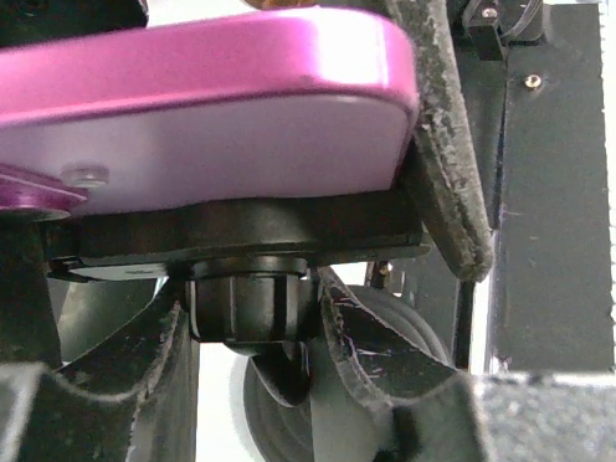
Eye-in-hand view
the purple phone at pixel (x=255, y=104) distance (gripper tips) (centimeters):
10.1
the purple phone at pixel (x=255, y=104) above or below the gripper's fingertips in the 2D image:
above
